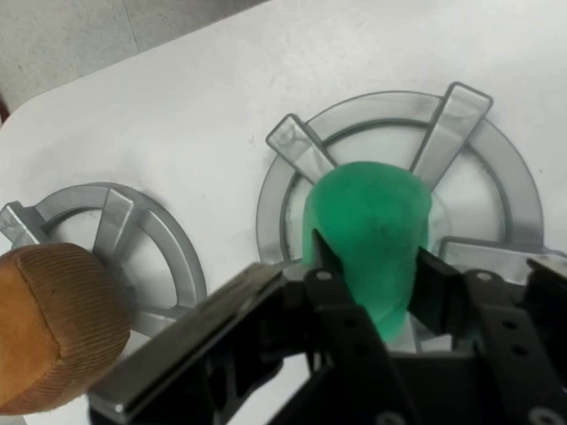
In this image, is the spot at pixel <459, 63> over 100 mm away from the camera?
yes
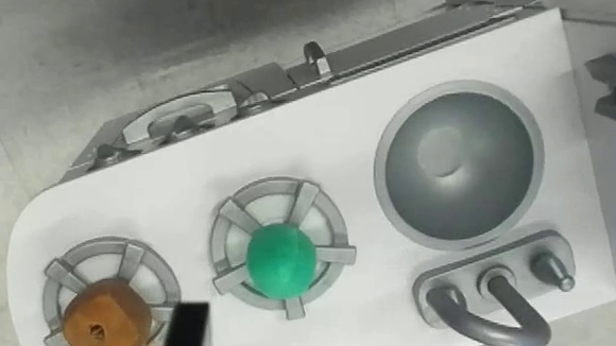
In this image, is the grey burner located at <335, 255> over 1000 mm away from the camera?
no
